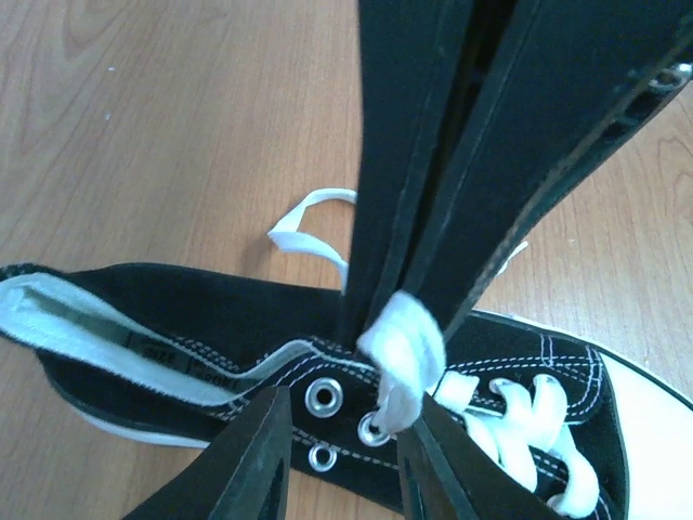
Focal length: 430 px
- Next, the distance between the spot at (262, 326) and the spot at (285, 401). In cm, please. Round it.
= 6
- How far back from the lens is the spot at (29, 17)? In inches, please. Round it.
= 10
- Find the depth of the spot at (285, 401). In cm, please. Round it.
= 9
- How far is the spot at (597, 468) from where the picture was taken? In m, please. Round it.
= 0.13
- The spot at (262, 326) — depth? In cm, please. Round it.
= 15
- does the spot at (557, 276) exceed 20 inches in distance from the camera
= no
